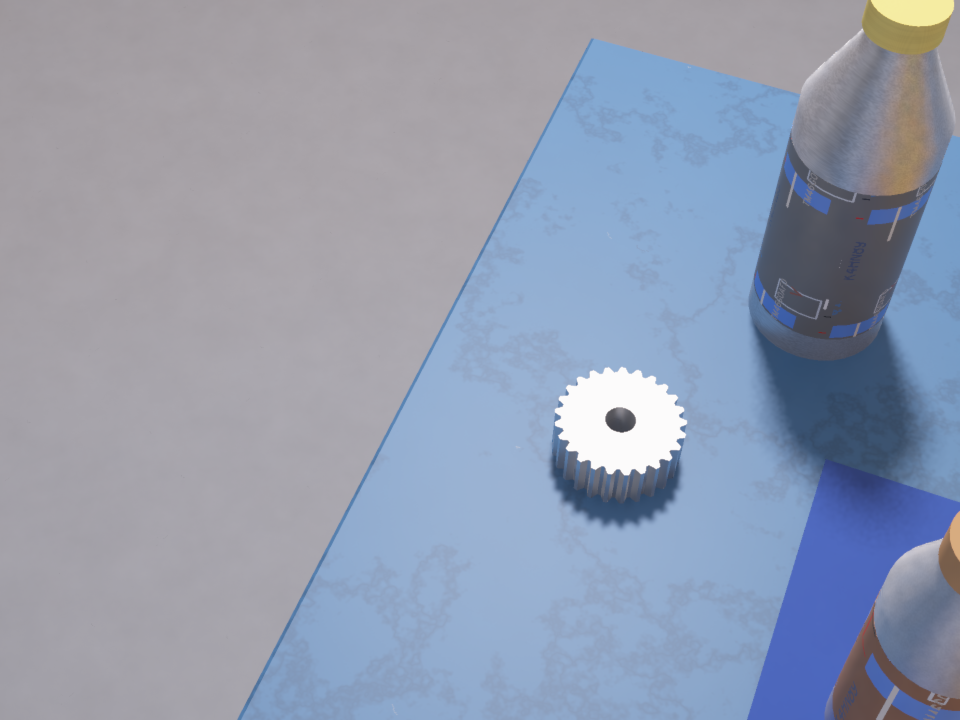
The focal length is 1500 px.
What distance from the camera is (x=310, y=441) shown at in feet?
5.574

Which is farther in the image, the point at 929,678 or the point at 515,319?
the point at 515,319

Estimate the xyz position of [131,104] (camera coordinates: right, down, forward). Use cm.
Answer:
(-47.1, -34.5, 202.7)

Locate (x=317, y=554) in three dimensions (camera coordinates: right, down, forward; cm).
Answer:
(-17.5, 20.9, 161.0)

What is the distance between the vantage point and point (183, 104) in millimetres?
2029

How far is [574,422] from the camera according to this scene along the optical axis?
1.999 ft

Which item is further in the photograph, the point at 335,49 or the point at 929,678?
the point at 335,49

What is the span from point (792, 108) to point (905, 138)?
0.666 feet

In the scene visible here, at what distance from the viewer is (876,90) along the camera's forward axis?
0.552 meters

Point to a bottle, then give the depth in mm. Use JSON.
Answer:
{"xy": [855, 183], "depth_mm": 573}

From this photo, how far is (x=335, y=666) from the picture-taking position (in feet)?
1.852

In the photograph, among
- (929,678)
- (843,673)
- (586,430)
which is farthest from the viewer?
(586,430)

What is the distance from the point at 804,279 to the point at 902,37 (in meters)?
0.122

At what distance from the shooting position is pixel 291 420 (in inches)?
67.56

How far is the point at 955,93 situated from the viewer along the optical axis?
207.7 centimetres

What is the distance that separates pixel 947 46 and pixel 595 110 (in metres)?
1.546

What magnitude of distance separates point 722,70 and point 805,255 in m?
1.539

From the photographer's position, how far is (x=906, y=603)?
0.470 m
